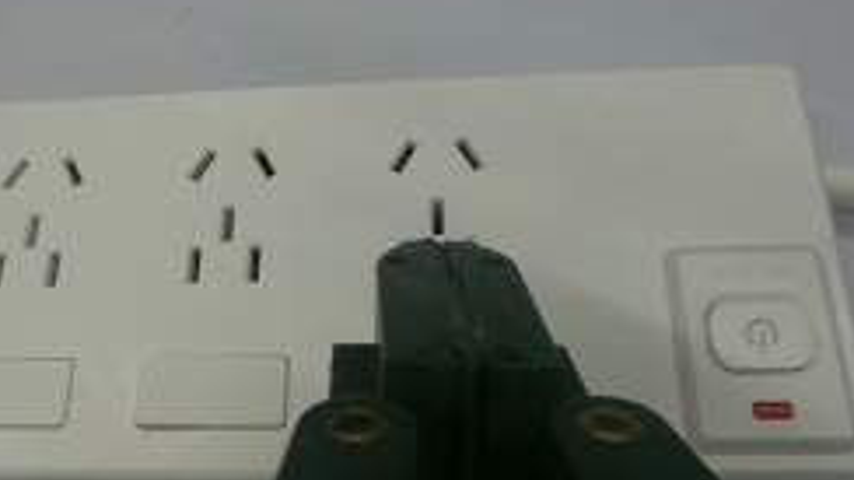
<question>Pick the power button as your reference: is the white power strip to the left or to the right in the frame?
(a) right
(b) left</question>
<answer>(b)</answer>
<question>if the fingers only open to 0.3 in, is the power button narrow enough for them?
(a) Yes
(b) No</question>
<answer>(b)</answer>
